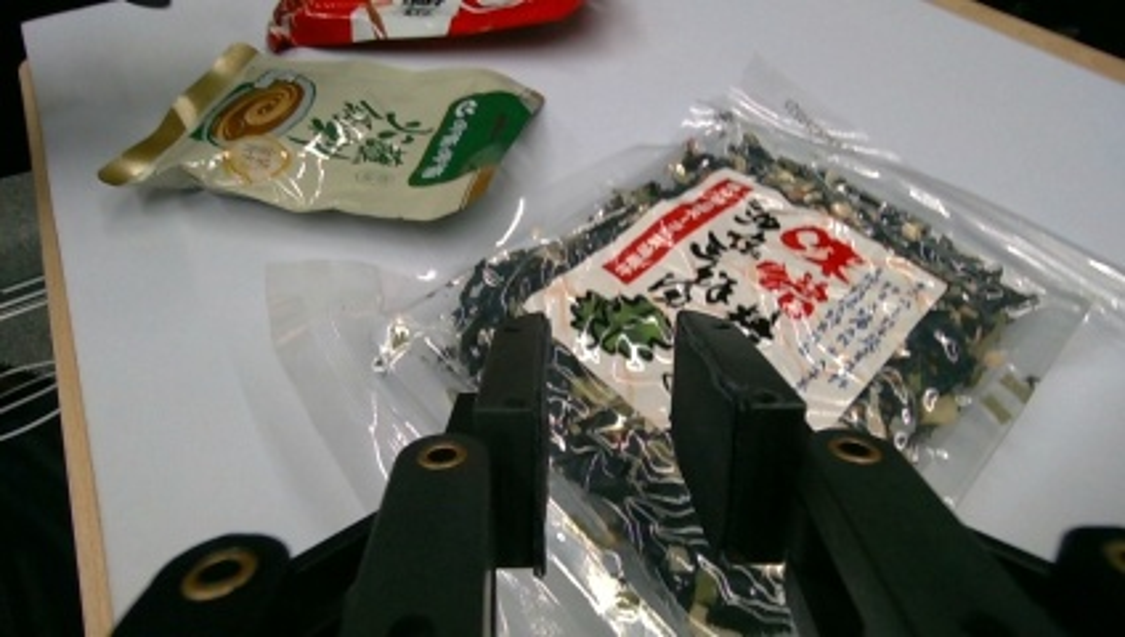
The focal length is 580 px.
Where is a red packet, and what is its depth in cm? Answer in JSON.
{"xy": [303, 27], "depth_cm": 34.3}
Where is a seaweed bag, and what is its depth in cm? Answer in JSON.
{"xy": [768, 224], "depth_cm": 22.6}
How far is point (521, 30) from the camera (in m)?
0.357
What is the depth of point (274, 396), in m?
0.200
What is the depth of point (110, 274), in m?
0.237
